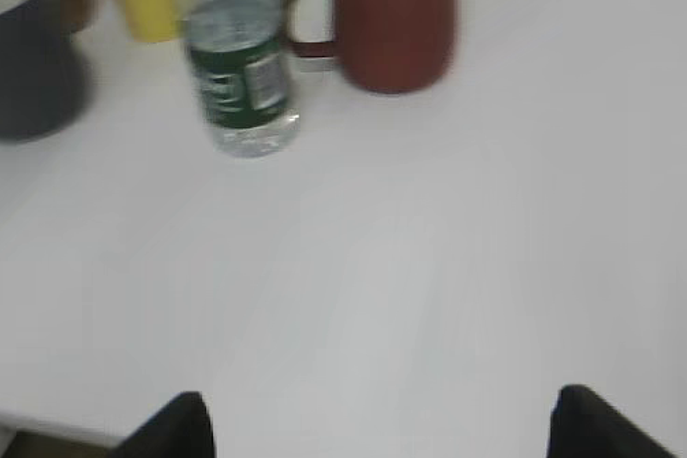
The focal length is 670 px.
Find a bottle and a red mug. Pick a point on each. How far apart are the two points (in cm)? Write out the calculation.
Bottle: at (231, 33), depth ≈ 34.0 cm
Red mug: at (392, 45), depth ≈ 41.0 cm
Difference in the image plane ≈ 8.4 cm
Depth difference = 41.0 − 34.0 = 7.0 cm
Distance = √(difference in the image plane² + depth difference²) = √(8.4² + 7.0²) = 10.9 cm
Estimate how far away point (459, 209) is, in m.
0.376
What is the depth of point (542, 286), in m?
0.342
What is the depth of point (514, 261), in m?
0.352
